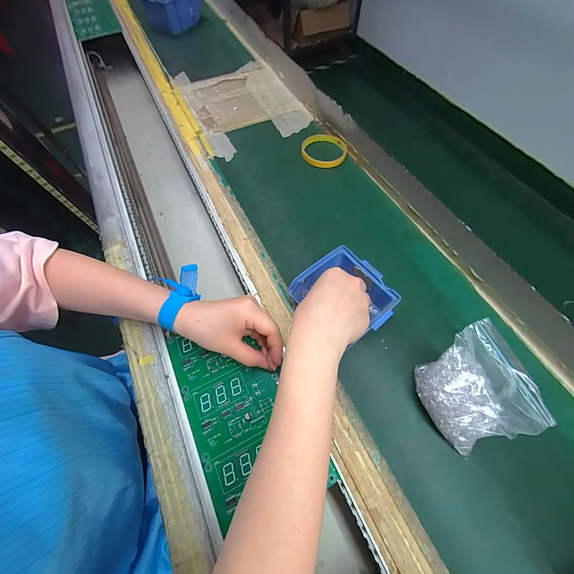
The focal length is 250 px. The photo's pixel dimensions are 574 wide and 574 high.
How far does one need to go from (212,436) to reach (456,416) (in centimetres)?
25.1

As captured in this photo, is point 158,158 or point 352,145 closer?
point 352,145

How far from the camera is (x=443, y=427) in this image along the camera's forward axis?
25.1 centimetres

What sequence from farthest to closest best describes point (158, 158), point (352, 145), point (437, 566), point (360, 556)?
point (158, 158)
point (352, 145)
point (360, 556)
point (437, 566)

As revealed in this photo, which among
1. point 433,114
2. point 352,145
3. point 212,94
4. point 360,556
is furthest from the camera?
point 433,114

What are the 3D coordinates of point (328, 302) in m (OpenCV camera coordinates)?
(0.039, 0.015, 0.241)

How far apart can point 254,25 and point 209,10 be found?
0.920 feet

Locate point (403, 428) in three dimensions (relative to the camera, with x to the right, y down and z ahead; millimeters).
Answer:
(127, 155, 275)

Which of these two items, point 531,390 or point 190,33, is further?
point 190,33

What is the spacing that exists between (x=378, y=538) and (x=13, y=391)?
33.3 cm

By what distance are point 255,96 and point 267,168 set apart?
249 millimetres

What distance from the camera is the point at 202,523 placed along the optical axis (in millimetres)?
242

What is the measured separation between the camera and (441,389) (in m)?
0.25

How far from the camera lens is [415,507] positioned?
242mm

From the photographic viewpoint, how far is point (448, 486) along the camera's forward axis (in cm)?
24.9

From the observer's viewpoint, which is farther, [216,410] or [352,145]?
[352,145]

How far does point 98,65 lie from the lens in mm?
859

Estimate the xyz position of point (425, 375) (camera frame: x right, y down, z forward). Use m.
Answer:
(0.151, 0.096, 0.272)

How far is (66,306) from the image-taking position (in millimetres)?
301

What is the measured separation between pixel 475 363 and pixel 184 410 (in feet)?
1.05

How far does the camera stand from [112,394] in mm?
301

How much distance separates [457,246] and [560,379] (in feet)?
0.62

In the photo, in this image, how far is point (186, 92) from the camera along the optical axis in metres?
0.58
